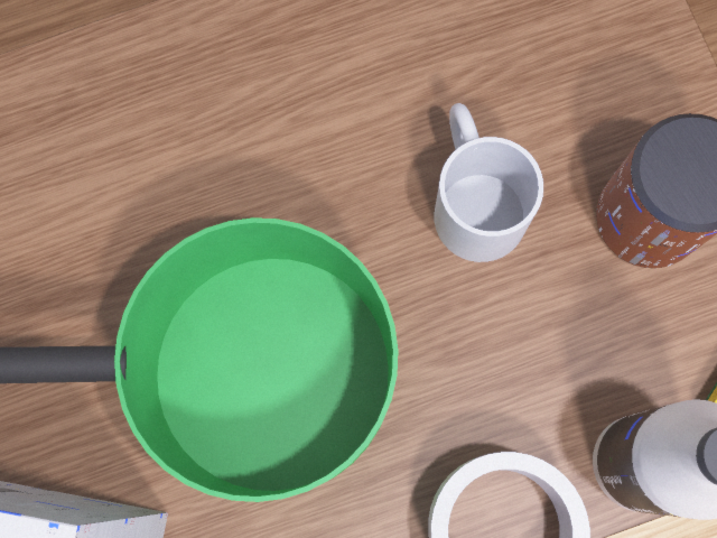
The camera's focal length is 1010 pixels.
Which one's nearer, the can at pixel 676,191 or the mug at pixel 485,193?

can

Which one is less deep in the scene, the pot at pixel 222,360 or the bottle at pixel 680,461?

bottle

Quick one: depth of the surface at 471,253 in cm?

68.4

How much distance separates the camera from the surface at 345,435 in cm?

67.8

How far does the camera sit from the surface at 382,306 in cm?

61.0

